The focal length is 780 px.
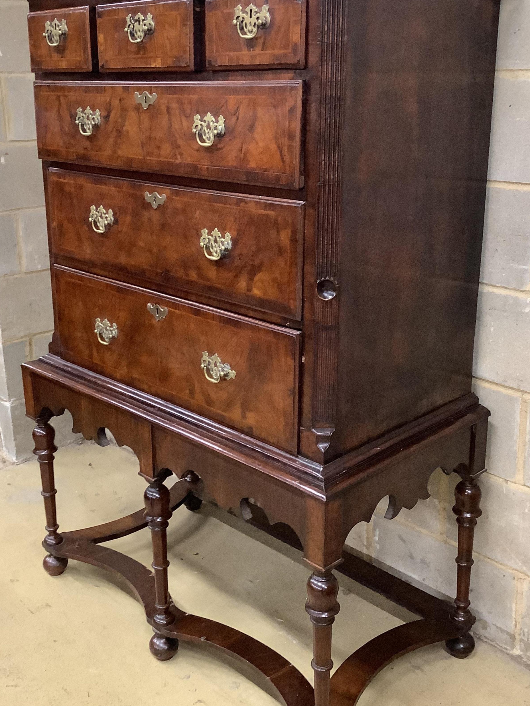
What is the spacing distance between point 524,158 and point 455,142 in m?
0.17

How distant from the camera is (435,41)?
1.31m

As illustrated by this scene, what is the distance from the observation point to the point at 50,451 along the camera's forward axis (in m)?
2.00

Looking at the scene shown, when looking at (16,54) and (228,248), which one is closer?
(228,248)

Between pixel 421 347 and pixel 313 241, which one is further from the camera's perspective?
pixel 421 347

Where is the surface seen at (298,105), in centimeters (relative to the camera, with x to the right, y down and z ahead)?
(5, -38, 119)

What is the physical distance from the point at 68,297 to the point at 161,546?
23.7 inches

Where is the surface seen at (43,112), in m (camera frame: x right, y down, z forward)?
(-0.49, -0.53, 1.71)

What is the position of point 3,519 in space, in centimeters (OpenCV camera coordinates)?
(-79, 50, 238)

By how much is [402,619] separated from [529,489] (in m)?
0.50

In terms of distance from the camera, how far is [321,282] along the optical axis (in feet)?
4.15

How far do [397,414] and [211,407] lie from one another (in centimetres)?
35

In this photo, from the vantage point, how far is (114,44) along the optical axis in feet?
4.87

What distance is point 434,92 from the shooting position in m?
1.35

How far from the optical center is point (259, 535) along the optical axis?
2274 millimetres

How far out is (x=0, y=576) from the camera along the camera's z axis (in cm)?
211

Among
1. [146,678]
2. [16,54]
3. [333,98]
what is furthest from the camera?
[16,54]

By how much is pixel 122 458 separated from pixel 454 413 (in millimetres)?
1470

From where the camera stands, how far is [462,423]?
1.60 m

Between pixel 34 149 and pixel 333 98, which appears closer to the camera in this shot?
pixel 333 98

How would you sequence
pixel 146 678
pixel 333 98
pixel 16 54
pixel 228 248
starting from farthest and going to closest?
pixel 16 54
pixel 146 678
pixel 228 248
pixel 333 98

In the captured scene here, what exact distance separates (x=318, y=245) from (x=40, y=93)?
0.84 meters

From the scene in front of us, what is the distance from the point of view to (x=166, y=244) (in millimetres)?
1505
